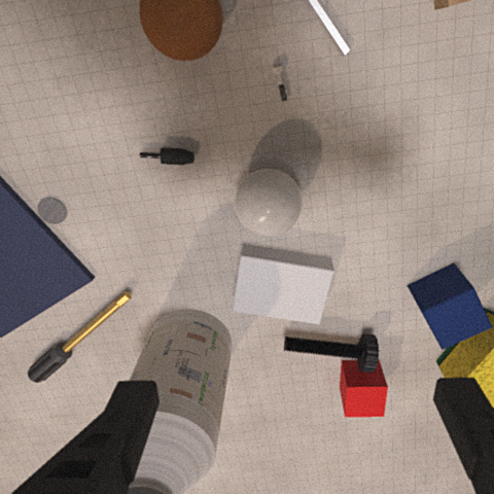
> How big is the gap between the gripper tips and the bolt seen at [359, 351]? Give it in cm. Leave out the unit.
22
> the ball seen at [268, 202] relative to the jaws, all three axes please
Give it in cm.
1 left / 0 up / 15 forward
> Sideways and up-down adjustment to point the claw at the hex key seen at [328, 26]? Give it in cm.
2 right / 10 up
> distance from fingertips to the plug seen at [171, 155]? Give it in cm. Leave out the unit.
19
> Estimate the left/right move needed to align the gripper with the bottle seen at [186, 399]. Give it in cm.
6 left
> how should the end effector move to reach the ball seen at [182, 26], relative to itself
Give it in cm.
5 left / 9 up / 15 forward
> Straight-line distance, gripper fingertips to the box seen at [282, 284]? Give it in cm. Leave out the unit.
18
